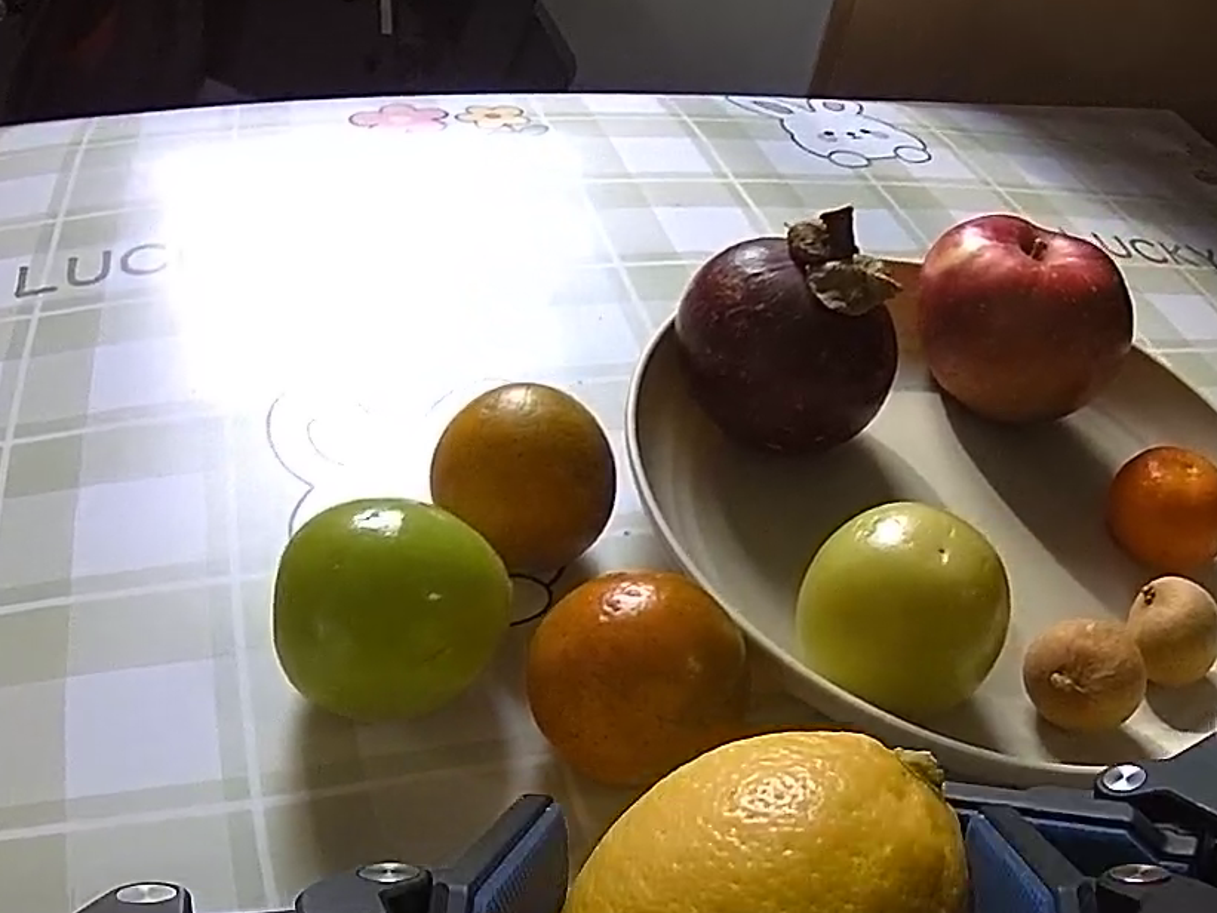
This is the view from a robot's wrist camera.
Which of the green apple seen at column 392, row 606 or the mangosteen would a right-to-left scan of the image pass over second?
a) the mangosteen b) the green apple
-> b) the green apple
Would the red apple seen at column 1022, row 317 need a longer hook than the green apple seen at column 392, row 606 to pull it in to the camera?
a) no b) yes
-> b) yes
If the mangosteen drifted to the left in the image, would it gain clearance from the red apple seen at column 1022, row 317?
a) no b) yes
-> b) yes
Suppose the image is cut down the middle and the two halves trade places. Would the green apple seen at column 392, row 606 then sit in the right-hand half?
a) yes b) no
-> a) yes
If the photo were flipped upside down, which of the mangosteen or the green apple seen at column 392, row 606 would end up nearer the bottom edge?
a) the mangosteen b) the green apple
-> a) the mangosteen
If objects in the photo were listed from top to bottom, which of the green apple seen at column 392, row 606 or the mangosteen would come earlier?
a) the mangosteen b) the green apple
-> a) the mangosteen
